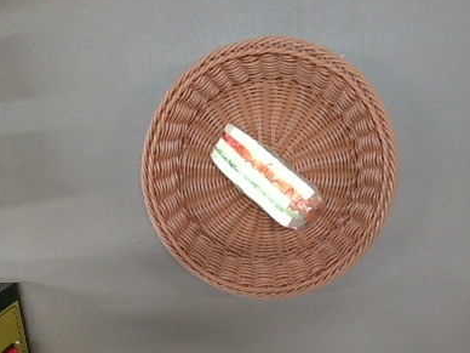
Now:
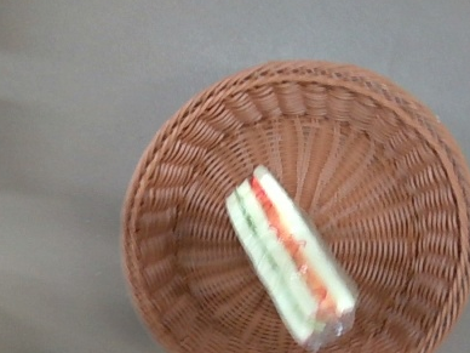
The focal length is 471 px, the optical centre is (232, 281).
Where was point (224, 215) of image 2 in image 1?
[212, 167]
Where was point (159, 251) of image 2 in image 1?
[174, 207]
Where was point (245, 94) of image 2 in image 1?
[203, 76]
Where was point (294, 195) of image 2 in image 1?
[257, 138]
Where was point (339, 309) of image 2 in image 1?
[305, 198]
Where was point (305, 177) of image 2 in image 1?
[262, 124]
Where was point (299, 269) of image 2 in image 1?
[272, 181]
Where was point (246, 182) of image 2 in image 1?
[221, 139]
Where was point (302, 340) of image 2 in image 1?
[287, 226]
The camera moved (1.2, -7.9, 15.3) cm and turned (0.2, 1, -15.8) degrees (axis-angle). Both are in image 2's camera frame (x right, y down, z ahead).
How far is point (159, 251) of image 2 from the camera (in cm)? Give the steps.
Match in image 1: (174, 207)
Lens distortion: small
Corrected for the turn = (174, 207) rotated by (-0.2, -1, 15.8) degrees = (188, 194)
Parallax in y = 194 - 251 = -57 px
Pixels from centre = 194 - 281 = -87 px
Depth = (focal length * move down - pixels from centre * move ahead) / parallax = (471 * (-7.9) - (-87) * 15.3) / (-57) = (-3720.9 - (-1331.1)) / (-57) = -2389.8 / (-57) = 41.9 cm
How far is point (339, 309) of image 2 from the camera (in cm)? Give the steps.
Match in image 1: (305, 198)
Lens distortion: small
Corrected for the turn = (305, 198) rotated by (-0.2, -1, 15.8) degrees = (316, 222)
Parallax in y = 222 - 309 = -87 px
Pixels from centre = 222 - 281 = -59 px
Depth = (focal length * move down - pixels from centre * move ahead) / parallax = (471 * (-7.9) - (-59) * 15.3) / (-87) = (-3720.9 - (-902.7)) / (-87) = -2818.2 / (-87) = 32.4 cm
